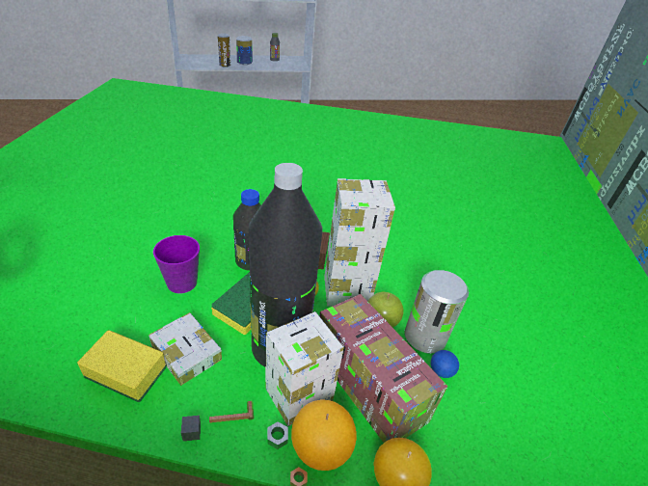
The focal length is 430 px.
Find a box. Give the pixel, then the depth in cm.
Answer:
(357, 238), 63.7 cm

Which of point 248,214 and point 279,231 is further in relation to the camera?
point 248,214

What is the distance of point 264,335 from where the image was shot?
57.8 centimetres

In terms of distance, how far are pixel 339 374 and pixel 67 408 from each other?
0.369 m

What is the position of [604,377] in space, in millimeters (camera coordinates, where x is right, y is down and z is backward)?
(422, 204, -678)

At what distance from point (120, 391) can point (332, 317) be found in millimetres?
304

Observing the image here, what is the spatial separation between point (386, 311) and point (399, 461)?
230 mm

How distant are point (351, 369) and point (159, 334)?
284 millimetres

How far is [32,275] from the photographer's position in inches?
28.13

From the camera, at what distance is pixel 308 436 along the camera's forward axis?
490mm

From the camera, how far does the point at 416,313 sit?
0.647 meters

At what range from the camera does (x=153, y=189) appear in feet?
3.102

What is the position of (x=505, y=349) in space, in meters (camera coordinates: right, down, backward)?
(0.287, 0.169, -0.699)

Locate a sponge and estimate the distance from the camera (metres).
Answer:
(122,365), 0.561 metres

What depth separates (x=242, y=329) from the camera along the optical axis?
2.158 ft

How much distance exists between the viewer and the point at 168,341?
0.608 m

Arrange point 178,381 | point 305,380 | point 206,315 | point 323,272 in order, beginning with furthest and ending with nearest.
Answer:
point 323,272, point 206,315, point 178,381, point 305,380

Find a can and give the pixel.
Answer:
(436,310)

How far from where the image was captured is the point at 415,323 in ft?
2.148

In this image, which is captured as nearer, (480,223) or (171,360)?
(171,360)
